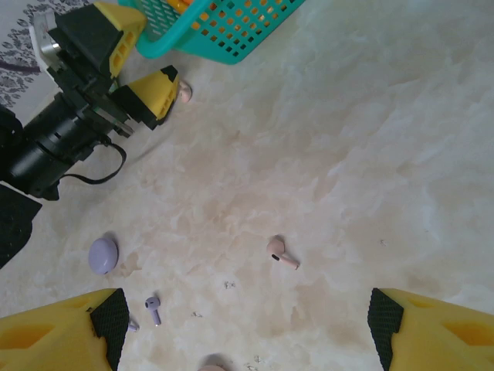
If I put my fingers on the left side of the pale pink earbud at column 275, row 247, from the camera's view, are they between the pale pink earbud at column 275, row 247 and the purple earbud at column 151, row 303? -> Yes
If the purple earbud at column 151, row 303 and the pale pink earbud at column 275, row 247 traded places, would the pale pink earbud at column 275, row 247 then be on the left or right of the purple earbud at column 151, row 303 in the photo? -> Left
